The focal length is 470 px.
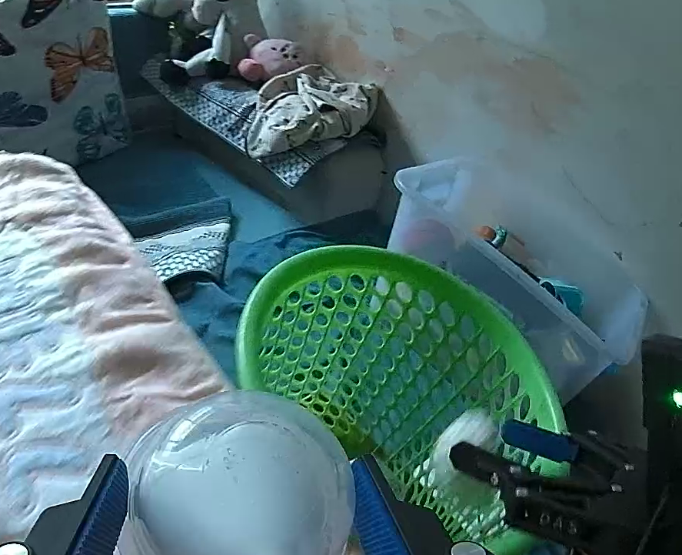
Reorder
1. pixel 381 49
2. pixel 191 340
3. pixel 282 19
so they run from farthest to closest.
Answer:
1. pixel 282 19
2. pixel 381 49
3. pixel 191 340

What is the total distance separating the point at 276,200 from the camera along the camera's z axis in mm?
1036

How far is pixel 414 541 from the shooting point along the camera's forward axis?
0.261ft

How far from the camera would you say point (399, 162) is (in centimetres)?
107.2

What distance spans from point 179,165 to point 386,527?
113.5 centimetres

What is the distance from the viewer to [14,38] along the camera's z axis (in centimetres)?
76.9

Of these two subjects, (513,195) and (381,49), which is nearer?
(513,195)

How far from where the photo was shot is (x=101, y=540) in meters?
0.074

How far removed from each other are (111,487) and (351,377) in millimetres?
411

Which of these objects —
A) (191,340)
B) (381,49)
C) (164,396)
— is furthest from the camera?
(381,49)

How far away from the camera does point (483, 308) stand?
16.45 inches

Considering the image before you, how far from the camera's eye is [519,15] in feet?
2.533

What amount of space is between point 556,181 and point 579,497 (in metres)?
0.768

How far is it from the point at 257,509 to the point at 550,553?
2.232 feet

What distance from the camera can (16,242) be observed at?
31.1 cm

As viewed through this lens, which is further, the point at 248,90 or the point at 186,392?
the point at 248,90

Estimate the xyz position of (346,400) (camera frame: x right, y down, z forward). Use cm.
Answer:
(0.8, 13.3, 50.7)

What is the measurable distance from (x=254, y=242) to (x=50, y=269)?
1.998ft

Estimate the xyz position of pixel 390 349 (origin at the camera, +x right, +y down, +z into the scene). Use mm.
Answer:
(50, 69, 463)

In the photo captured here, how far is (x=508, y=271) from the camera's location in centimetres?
61.8

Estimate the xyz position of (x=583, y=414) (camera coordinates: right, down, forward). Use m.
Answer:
(0.499, 0.246, 0.832)

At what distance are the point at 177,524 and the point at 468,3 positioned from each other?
1.012 m

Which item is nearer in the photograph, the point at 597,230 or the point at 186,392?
the point at 186,392
